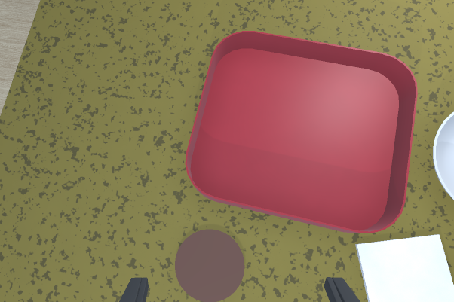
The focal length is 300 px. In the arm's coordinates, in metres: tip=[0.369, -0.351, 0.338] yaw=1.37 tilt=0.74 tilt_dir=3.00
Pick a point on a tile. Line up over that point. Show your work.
Tile: pixel (409, 283)
Going straight down, the gripper lands at: (229, 246)
Error right in the picture ≈ 0.219 m
Error up in the picture ≈ -0.045 m
Picture right, in the arm's axes = (cos(yaw), sin(yaw)) = (cos(1.37), sin(1.37)) = (0.199, 0.980)
Picture up, in the arm's axes = (-sin(yaw), cos(yaw)) = (-0.980, 0.199)
Move = error right * picture right + error up * picture up = 0.219 * (0.199, 0.980) + (-0.045) * (-0.980, 0.199) = (0.088, 0.206) m
Goal = tip + move = (0.369, -0.351) + (0.088, 0.206) = (0.457, -0.145) m
Length of the move = sqrt(0.088^2 + 0.206^2) = 0.224 m
Lined up before the move (within 0.02 m)? 0.224 >= 0.02, so no
